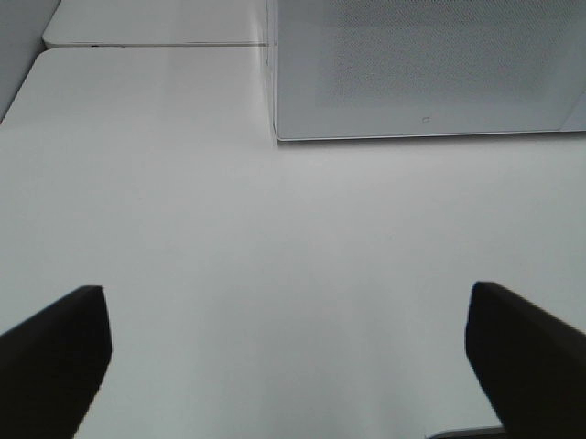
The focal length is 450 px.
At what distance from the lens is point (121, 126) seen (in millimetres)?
552

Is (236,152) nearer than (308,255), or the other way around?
(308,255)

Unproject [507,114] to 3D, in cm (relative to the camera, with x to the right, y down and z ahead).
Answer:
(24.1, -9.5, 50.6)

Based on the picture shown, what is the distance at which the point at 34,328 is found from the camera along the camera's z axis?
0.09 metres

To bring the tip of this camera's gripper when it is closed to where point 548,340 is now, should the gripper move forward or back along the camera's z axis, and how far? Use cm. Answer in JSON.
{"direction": "back", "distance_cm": 3.2}

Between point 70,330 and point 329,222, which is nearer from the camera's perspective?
point 70,330

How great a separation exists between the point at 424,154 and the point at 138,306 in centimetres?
34.7

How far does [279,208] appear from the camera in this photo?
1.544ft

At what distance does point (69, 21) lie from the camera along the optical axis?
70.8cm

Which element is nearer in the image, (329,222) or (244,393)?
(244,393)

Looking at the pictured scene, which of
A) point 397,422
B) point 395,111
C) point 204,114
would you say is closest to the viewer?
point 397,422

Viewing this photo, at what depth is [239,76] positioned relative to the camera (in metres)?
0.62

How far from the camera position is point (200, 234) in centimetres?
44.7

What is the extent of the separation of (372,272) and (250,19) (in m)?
0.49

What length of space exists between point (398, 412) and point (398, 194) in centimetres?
22.1

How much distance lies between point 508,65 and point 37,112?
0.54 metres

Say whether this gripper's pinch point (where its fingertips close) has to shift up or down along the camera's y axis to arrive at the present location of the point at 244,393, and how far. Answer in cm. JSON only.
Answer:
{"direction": "down", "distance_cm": 11.7}

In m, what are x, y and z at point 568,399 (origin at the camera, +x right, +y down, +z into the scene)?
(0.051, 0.036, 0.083)

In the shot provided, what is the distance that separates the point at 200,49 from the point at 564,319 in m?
0.56

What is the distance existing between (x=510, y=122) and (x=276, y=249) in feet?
1.00

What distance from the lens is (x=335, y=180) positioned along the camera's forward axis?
497mm

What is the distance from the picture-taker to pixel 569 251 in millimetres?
440

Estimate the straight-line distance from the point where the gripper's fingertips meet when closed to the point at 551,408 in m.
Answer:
0.06

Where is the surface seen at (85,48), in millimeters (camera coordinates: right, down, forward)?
(-298, -219, 662)

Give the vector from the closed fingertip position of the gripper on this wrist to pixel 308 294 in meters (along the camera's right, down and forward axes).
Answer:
(0.015, 0.053, 0.285)

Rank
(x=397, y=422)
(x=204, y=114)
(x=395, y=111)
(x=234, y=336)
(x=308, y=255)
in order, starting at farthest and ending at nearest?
1. (x=204, y=114)
2. (x=395, y=111)
3. (x=308, y=255)
4. (x=234, y=336)
5. (x=397, y=422)

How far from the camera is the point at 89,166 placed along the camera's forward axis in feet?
1.66
